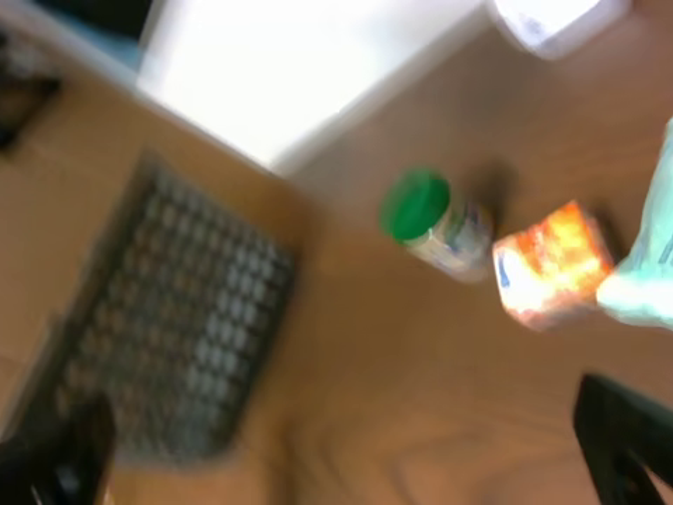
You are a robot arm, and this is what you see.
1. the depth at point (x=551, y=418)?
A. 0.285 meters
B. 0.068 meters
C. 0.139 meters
A
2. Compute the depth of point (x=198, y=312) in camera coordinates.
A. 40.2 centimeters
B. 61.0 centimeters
B
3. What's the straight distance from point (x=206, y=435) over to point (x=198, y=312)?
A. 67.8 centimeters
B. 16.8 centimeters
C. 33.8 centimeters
B
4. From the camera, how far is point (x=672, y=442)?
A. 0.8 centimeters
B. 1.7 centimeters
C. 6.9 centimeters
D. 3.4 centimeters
C
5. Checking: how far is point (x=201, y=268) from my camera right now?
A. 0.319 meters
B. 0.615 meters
B
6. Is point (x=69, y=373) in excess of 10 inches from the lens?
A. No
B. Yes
B
